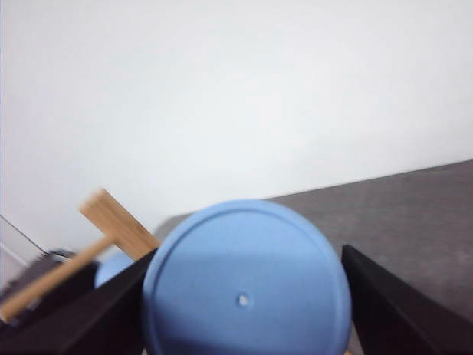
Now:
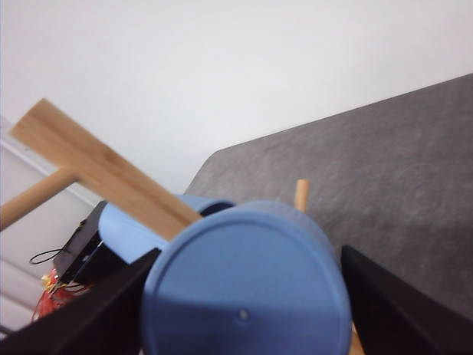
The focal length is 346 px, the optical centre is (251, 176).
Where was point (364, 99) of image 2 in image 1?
[302, 187]
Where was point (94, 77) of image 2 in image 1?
[61, 143]
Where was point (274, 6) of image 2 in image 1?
[237, 112]
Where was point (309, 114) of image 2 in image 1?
[258, 194]
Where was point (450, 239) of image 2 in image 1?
hidden
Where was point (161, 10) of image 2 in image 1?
[141, 99]
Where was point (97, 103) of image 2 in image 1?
[57, 166]
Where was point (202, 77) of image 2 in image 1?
[167, 155]
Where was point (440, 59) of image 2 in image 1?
[356, 165]
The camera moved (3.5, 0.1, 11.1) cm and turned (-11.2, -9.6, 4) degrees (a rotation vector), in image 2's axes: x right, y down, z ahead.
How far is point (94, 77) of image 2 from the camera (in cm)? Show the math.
In image 1: (61, 143)
Lens distortion: small
Corrected for the turn = (61, 143) rotated by (11.2, 9.6, -4) degrees = (122, 89)
Disparity in x = 122 - 94 = 28 px
Pixels from centre = 122 - 251 = -129 px
Depth = (focal length × move right - pixels from centre × move ahead) / disparity = (346 × 3.5 - (-129) × 11.1) / 28 = (1211 - (-1431.9)) / 28 = 2642.9 / 28 = 94.4 cm
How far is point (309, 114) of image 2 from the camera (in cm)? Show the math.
In image 1: (258, 194)
Lens distortion: small
Corrected for the turn = (258, 194) rotated by (11.2, 9.6, -4) degrees = (316, 123)
Disparity in y = 123 - 114 = 9 px, too small to triangulate
Estimated depth ≈ 69.6 cm
